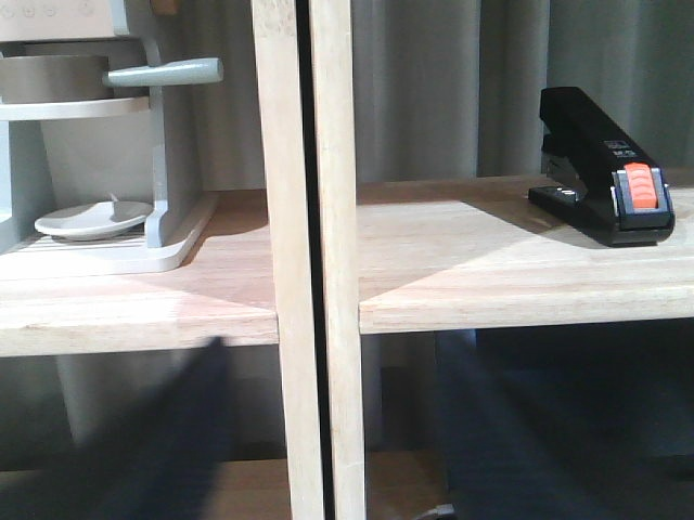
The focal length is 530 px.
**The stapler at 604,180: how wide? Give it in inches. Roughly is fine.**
3 inches

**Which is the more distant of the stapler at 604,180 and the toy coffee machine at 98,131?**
the toy coffee machine

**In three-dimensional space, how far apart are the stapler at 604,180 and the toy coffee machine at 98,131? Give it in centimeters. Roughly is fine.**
37 centimeters

